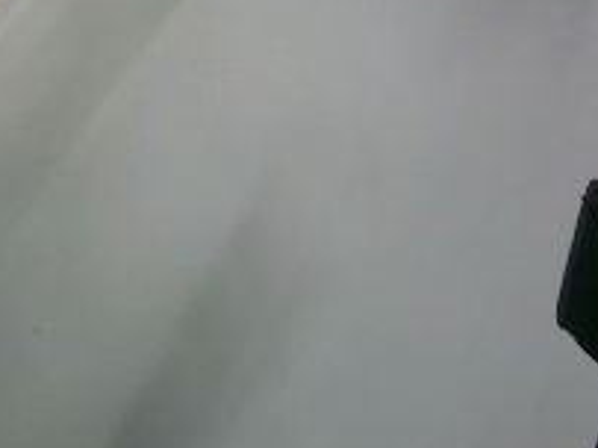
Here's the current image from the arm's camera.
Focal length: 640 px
Operator: Is pixel 272,316 more distant from the camera than 0.09 metres? Answer yes or no.
Robot: Yes.
Operator: Estimate the camera's range to pixel 57,287. (Unit: m) Digits only.
Robot: 0.21
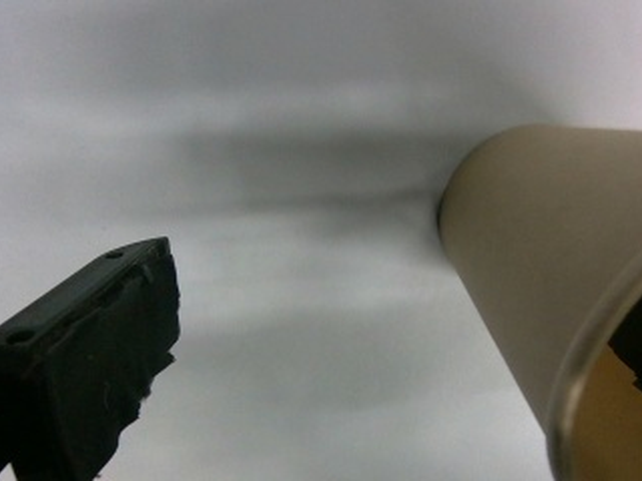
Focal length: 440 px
Operator: Is pixel 422,45 more distant from the camera than 0.2 metres? Answer yes or no.
Robot: No.
Operator: Estimate the camera's range to pixel 121,259. (Unit: m) Digits only.
Robot: 0.08
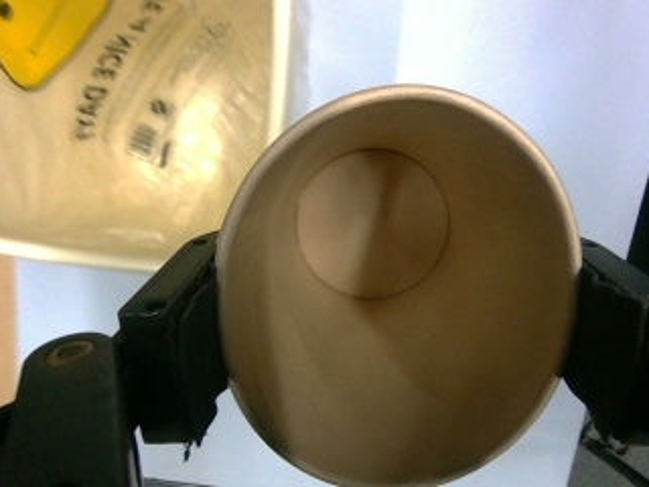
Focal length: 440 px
Operator: Is pixel 457,210 more distant from the camera than 0.3 metres? Answer yes or no.
Robot: No.
Operator: Estimate the camera's range to pixel 631,193. (Unit: m) Digits only.
Robot: 0.34
